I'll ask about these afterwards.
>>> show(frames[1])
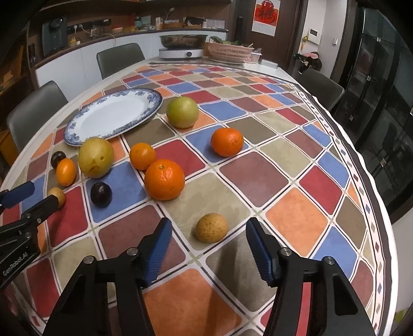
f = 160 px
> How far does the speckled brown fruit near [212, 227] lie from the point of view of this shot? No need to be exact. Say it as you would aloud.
one hundred twenty-three millimetres
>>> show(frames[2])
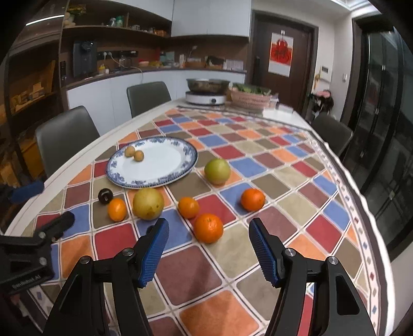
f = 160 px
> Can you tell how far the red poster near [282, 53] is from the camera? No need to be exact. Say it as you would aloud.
one thousand five hundred ninety-five millimetres
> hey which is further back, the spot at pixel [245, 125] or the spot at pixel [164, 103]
the spot at pixel [164, 103]
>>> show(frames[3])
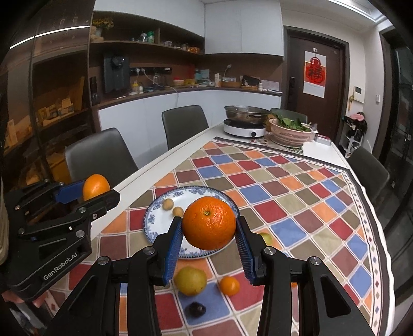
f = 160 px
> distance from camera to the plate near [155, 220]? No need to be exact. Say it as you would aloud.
three hundred forty millimetres
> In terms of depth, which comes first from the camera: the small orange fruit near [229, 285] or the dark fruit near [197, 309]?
the dark fruit
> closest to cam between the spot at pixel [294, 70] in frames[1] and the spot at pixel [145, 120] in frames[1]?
the spot at pixel [145, 120] in frames[1]
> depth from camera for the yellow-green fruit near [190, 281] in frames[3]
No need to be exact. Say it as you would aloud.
one hundred ninety-five millimetres
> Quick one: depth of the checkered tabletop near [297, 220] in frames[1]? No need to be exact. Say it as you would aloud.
one hundred fifty-four millimetres
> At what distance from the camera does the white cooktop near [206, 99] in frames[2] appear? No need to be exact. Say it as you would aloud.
seven hundred seventy-nine millimetres
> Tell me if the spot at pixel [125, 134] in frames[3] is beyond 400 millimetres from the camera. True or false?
true
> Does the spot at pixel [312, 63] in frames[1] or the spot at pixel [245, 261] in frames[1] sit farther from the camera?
the spot at pixel [312, 63] in frames[1]
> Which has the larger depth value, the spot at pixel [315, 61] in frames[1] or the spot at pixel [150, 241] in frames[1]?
the spot at pixel [315, 61] in frames[1]
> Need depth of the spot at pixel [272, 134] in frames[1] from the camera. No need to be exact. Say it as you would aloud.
two hundred fifty-one millimetres
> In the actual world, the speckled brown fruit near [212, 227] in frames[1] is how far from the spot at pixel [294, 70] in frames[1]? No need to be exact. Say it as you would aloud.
two thousand three hundred ninety-five millimetres
